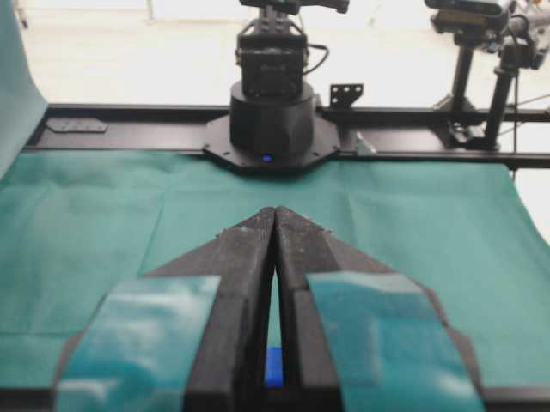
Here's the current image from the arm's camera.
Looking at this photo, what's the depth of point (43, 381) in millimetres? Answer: Close to 456 mm.
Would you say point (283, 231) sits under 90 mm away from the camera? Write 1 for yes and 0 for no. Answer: 0
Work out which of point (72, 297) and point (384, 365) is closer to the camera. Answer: It looks like point (384, 365) is nearer.
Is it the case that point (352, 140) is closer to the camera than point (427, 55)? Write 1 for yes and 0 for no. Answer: 1
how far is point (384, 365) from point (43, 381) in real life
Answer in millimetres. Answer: Best guess: 444 mm.
